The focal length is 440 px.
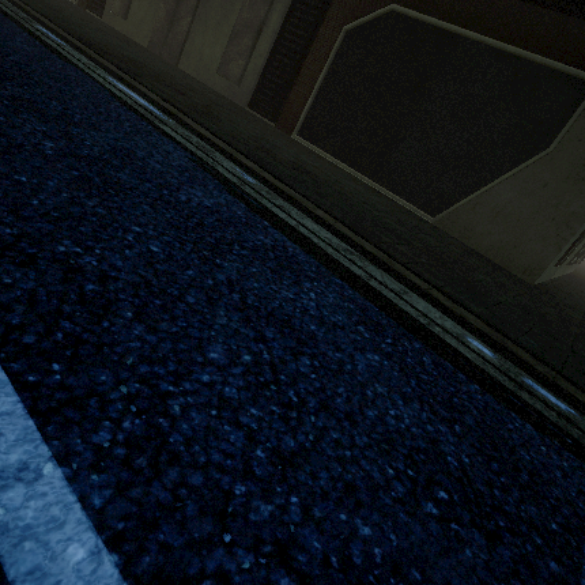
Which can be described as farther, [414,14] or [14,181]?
[414,14]

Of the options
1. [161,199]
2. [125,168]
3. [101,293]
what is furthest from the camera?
[125,168]

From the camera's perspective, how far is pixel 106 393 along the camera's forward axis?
1.27 meters

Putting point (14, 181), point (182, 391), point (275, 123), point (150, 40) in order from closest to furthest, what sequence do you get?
point (182, 391)
point (14, 181)
point (275, 123)
point (150, 40)

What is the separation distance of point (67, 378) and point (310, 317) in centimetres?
142

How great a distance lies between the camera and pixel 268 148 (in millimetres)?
7092

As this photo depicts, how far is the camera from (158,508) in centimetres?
105

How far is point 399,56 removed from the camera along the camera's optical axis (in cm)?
925

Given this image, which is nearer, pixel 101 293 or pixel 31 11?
pixel 101 293

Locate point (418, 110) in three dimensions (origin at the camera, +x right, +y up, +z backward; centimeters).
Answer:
(252, 369, -909)

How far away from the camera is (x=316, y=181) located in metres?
6.50

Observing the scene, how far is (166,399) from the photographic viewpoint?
4.50 feet

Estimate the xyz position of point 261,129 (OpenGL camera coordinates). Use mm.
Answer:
(-663, 3360, -9052)

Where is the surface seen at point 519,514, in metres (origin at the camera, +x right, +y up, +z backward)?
(0.91, -0.90, -1.79)

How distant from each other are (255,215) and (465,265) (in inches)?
153

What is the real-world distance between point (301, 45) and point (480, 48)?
13.6 ft

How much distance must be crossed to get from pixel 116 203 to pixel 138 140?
1.69m

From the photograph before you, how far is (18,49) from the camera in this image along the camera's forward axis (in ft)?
15.7

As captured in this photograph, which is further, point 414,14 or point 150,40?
point 150,40

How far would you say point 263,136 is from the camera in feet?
26.8

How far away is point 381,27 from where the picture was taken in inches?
371

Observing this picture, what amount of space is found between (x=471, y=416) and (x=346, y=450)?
1.06 meters

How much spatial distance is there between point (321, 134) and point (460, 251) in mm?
4705
